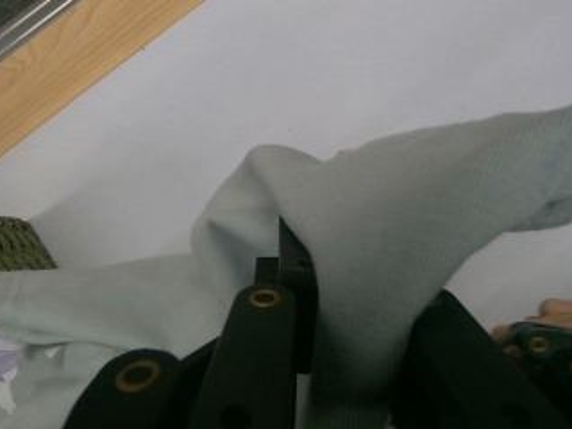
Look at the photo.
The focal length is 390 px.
(1) At what distance from the camera does the spot at (326,74) appear?
Solution: 0.338 m, roughly.
(2) Tell me the distance from the viewpoint to the spot at (512,304).
Solution: Roughly 0.307 m from the viewpoint.
(3) Tell which is farther away: the spot at (152,127) or the spot at (478,217).
Solution: That's the spot at (152,127).
(4) Give me the range from the camera to the spot at (433,95).
Solution: Around 0.330 m.
(5) depth of the spot at (217,34)
Solution: Depth: 0.348 m.
